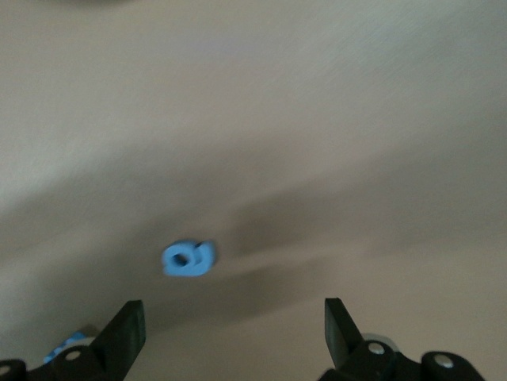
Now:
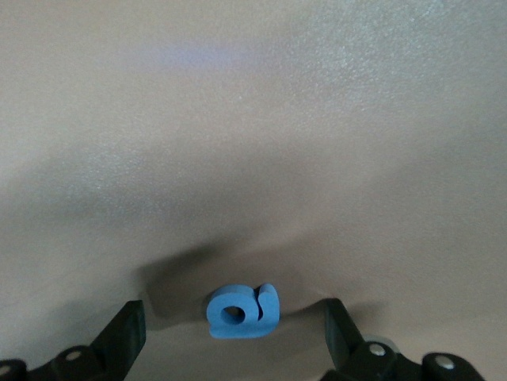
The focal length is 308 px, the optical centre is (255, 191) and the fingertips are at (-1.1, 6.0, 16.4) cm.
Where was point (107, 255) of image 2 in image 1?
[97, 220]
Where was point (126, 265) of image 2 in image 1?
[108, 227]
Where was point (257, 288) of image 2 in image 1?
[200, 242]
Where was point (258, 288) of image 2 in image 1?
[201, 242]
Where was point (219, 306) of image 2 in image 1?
[171, 254]
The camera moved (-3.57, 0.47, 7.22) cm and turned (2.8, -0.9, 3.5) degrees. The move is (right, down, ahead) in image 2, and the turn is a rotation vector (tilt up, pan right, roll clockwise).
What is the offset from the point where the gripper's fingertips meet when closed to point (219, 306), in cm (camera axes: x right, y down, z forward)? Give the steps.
In image 1: (171, 254)
Lens distortion: small
With the camera's turn undone = (171, 254) rotated by (-2.8, 0.9, -3.5) degrees = (180, 274)
Shift in x = 180 - 219 = -39 px
Pixels from centre = 180 - 255 = -75 px
Depth = (focal length * move right - pixels from centre * move ahead) / shift = (308 * (-3.57) - (-75) * 7.22) / (-39) = (-1099.56 - (-541.5)) / (-39) = -558.06 / (-39) = 14.3 cm
Right of the camera = (x - centre x) * depth / focal length = (219 - 255) * 14.3 / 308 = -1.7 cm
Down from the camera = (y - centre y) * depth / focal length = (306 - 191) * 14.3 / 308 = 5.3 cm
From the fingertips = (right, down, depth) - fingertips = (-1.7, 5.3, 14.3) - (-1.1, 6.0, 16.4) = (-0.6, -0.7, -2.1) cm
Between the fingers? yes
